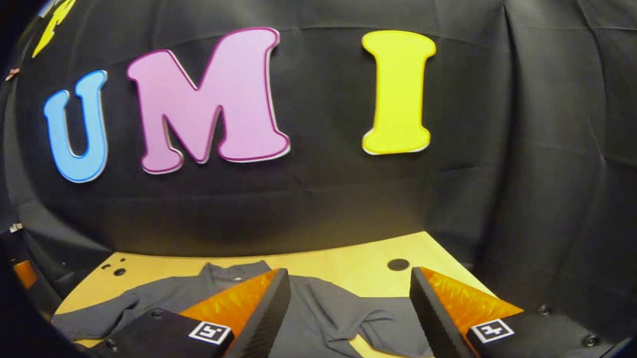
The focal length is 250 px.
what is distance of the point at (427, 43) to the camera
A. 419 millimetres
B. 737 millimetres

A.

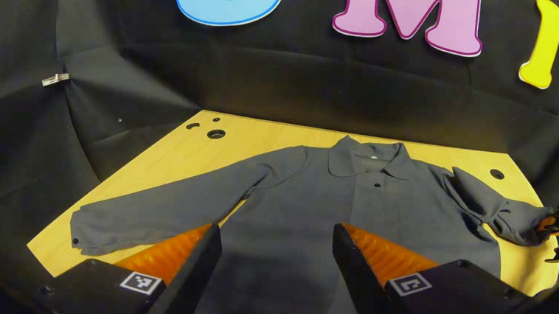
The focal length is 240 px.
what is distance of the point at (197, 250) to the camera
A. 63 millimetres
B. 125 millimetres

B.

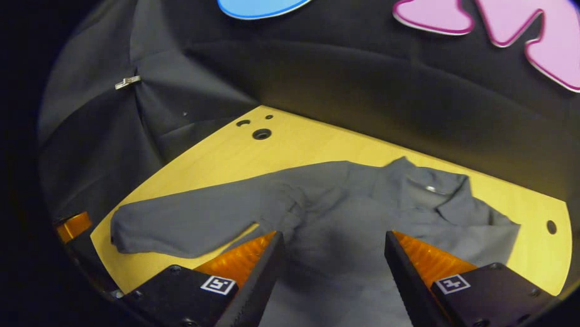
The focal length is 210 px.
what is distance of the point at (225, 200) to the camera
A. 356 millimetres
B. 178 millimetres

A.

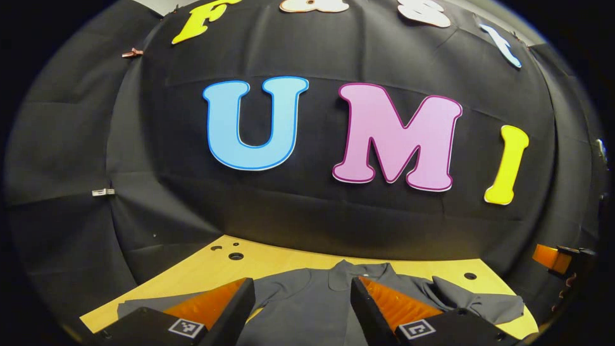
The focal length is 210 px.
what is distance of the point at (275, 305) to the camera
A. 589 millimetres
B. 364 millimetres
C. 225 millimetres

B.

